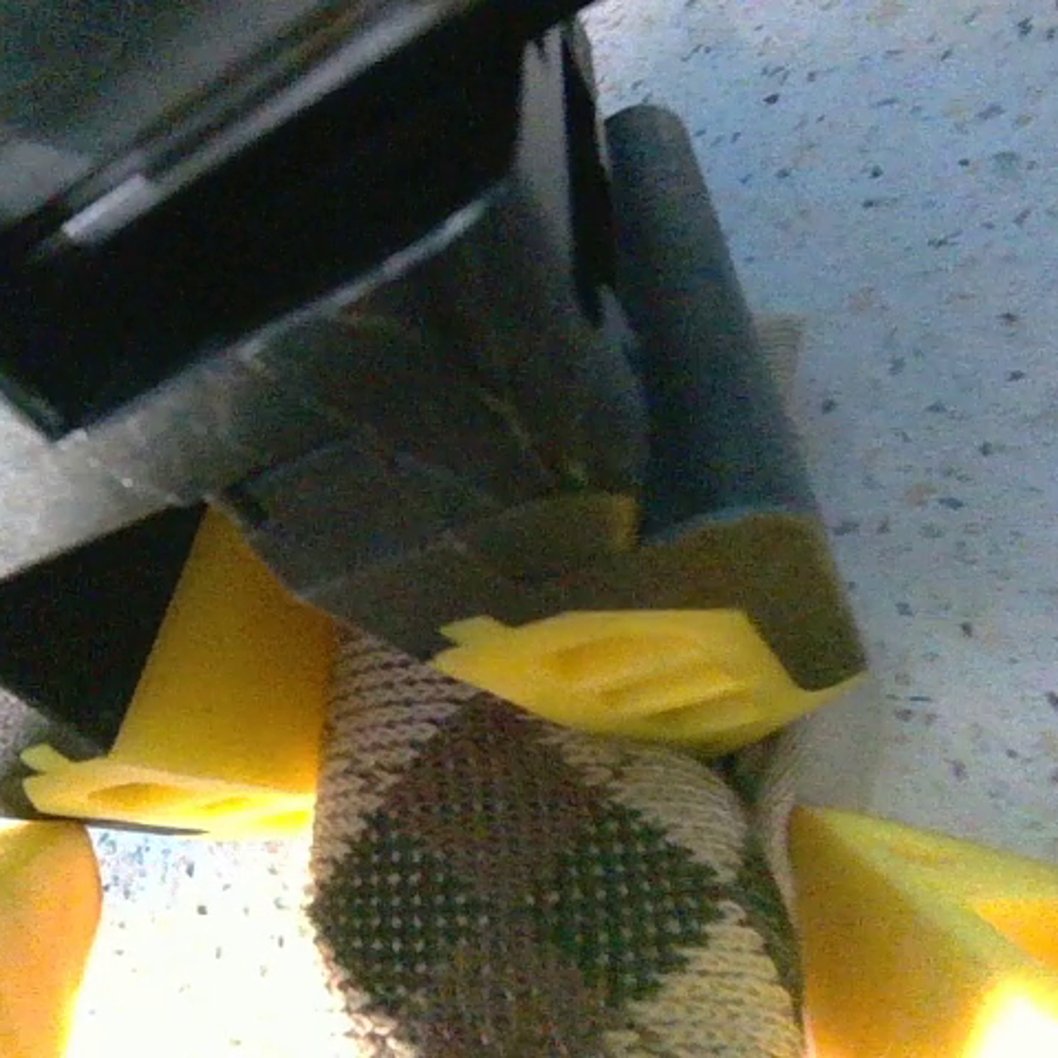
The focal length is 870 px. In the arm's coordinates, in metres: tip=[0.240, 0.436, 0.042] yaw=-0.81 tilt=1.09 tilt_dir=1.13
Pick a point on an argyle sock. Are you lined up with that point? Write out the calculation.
Argyle sock: at (530, 904)
Where the gripper would land if lowered straight down: (435, 858)
Offset right in the picture ≈ 0.020 m
Offset up in the picture ≈ -0.007 m
Picture right, in the arm's axes = (cos(yaw), sin(yaw)) = (cos(-0.81), sin(-0.81)) = (0.689, -0.724)
Picture up, in the arm's axes = (-sin(yaw), cos(yaw)) = (0.724, 0.689)
Move = offset right · picture right + offset up · picture up = 0.020 · (0.689, -0.724) + (-0.007) · (0.724, 0.689) = (0.009, -0.019) m
Goal = tip + move = (0.240, 0.436) + (0.009, -0.019) = (0.249, 0.417) m
Distance to move = √(0.009² + (-0.019)²) = 0.021 m
Lined up (within 0.02 m)? 0.021 ≥ 0.02, so no
